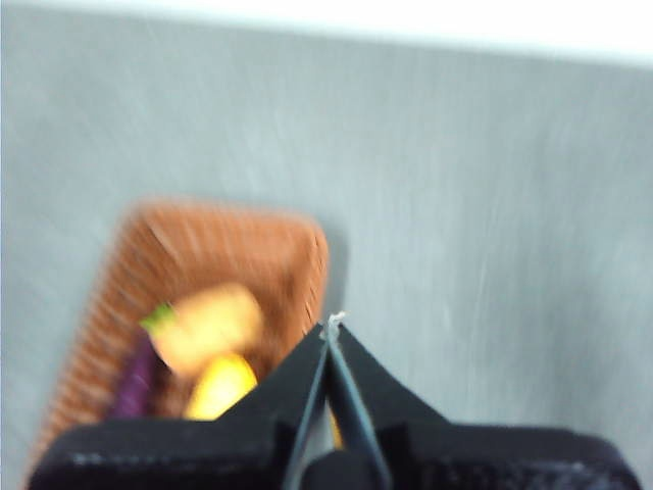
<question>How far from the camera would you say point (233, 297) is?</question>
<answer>399 mm</answer>
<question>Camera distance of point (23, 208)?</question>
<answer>505 mm</answer>
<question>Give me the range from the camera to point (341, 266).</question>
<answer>489 mm</answer>
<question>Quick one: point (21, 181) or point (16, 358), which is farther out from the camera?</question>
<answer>point (21, 181)</answer>
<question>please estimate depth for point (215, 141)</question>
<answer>561 mm</answer>
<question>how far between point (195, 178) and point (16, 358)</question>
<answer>251 mm</answer>
